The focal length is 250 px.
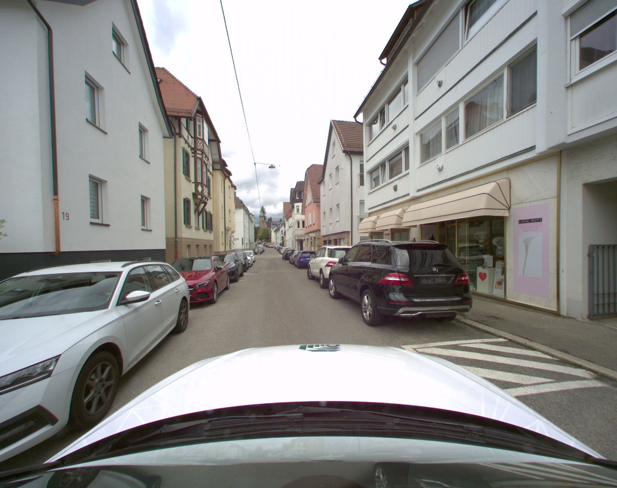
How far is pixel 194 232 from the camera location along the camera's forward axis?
18922 mm

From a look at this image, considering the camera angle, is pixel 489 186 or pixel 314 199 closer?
pixel 489 186

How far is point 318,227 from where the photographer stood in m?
31.3

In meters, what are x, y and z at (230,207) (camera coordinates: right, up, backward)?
(-10.26, 4.69, -33.63)

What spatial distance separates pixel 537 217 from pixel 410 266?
3560 millimetres

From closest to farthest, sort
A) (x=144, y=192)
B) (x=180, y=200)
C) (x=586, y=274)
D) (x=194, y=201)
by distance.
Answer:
(x=586, y=274), (x=144, y=192), (x=180, y=200), (x=194, y=201)

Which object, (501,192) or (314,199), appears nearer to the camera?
(501,192)

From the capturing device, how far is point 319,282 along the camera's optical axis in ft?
37.4

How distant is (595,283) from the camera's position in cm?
473

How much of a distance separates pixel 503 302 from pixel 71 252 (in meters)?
11.4

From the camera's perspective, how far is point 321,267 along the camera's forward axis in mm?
10221

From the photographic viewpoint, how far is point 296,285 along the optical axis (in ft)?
35.1

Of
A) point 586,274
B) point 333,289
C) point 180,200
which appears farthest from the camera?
point 180,200

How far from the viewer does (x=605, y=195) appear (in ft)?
15.7

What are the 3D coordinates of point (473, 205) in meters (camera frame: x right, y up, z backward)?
(4.17, 0.95, -6.18)

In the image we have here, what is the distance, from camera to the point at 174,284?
4.90m

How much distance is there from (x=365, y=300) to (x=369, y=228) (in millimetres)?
8063

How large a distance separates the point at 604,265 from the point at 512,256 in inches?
58.4

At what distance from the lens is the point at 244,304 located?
7.29 meters

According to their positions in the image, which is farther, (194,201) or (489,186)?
(194,201)

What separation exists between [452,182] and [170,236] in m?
15.6

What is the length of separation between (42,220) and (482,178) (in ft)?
36.8

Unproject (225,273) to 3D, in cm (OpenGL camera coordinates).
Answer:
(-320, -114, -981)
